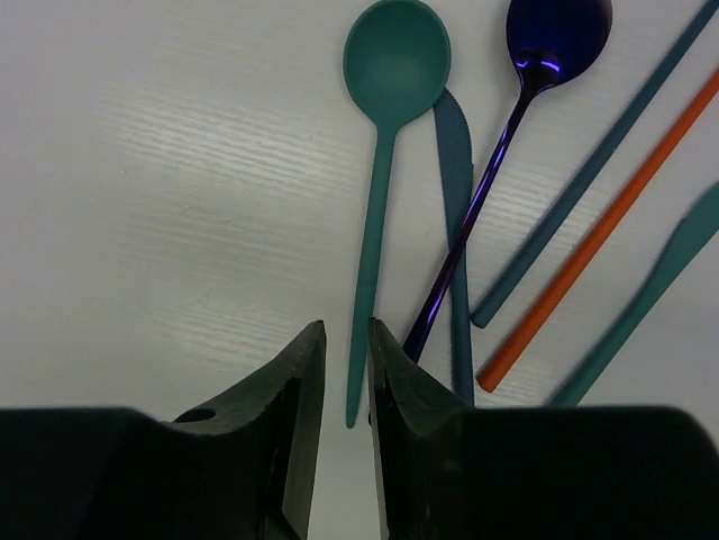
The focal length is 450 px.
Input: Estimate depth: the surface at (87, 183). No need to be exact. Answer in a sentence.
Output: The surface at (87, 183) has a depth from the camera of 19 centimetres.
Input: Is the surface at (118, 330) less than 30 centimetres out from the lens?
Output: yes
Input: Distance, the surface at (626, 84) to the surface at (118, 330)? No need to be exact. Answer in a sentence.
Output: The estimated distance from the surface at (118, 330) to the surface at (626, 84) is 24 centimetres.
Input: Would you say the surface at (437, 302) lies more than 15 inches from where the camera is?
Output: no
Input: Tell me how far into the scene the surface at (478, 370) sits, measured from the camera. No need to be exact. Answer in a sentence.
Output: The distance between the lens and the surface at (478, 370) is 19 centimetres.
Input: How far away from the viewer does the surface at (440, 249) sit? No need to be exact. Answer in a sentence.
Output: From the lens, the surface at (440, 249) is about 19 centimetres away.
